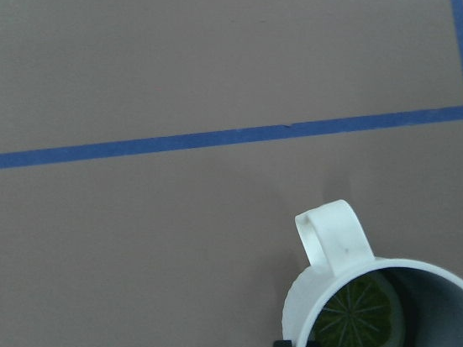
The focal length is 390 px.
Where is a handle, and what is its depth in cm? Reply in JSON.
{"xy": [333, 237], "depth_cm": 17.8}
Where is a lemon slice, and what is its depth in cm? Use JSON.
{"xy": [361, 319], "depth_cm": 21.6}
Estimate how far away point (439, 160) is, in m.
0.270
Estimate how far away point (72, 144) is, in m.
0.258
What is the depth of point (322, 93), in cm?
27.2
